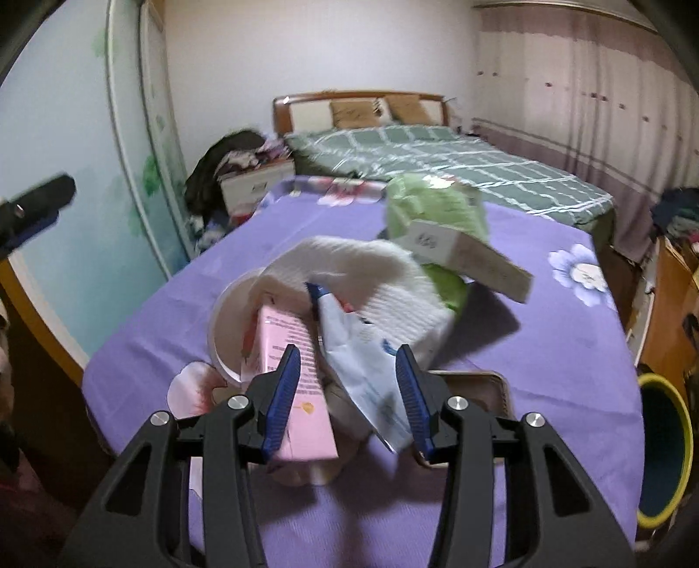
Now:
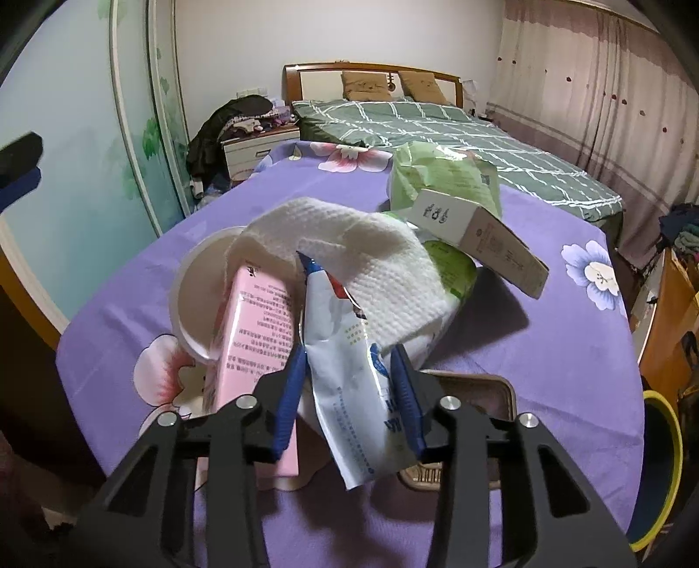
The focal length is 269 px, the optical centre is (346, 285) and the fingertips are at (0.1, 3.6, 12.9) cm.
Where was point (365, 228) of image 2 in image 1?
[367, 257]
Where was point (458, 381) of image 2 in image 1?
[460, 378]
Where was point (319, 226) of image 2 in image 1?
[326, 260]
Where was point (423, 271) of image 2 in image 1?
[421, 288]
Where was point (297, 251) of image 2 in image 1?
[308, 283]
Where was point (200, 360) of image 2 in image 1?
[233, 383]
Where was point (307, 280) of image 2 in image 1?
[318, 303]
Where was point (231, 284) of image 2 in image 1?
[257, 312]
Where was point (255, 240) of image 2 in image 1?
[274, 277]
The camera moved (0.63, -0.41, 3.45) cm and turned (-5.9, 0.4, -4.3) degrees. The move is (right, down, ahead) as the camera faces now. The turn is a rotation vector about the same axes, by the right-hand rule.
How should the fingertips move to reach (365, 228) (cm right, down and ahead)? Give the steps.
Same point in image 1: (367, 257)
Lens distortion: small
Corrected for the turn = (367, 257) rotated by (5.9, -0.4, 4.3) degrees = (369, 230)
Disparity in x = 369 - 365 = 4 px, too small to triangulate
Estimated depth ≈ 16.0 cm
Right of the camera = (x - centre x) × depth / focal length = (365 - 346) × 16.0 / 269 = 1.1 cm
Down from the camera = (y - centre y) × depth / focal length = (228 - 285) × 16.0 / 269 = -3.4 cm
Offset = (right, down, depth) - fingertips = (1.1, -3.4, 16.0) - (0.1, 3.6, 12.9) = (1.0, -7.0, 3.1) cm
Between the fingers? no
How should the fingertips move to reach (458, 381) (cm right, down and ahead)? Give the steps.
Same point in image 1: (460, 378)
Lens distortion: too large to triangulate
Estimated depth ≈ 14.0 cm
Right of the camera ≈ 6.5 cm
Down from the camera ≈ 5.6 cm
Offset = (right, down, depth) - fingertips = (6.5, 5.6, 14.0) - (0.1, 3.6, 12.9) = (6.4, 2.0, 1.1) cm
Between the fingers? no
